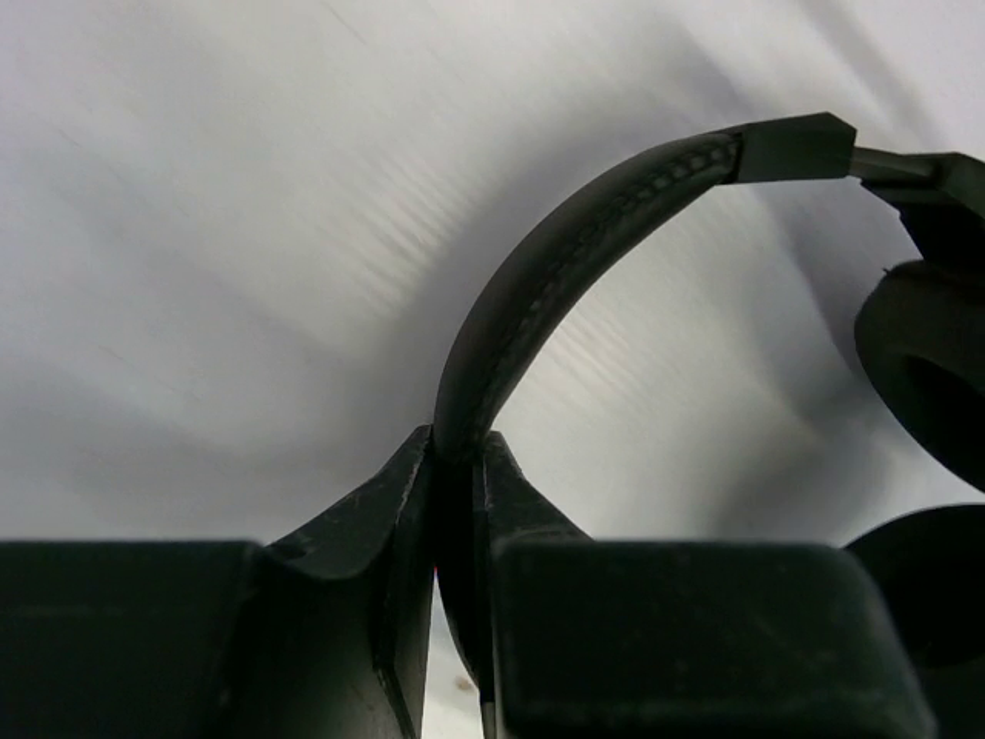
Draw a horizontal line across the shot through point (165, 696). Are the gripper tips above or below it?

above

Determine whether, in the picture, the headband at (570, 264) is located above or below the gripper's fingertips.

above

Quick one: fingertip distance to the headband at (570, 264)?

55 mm

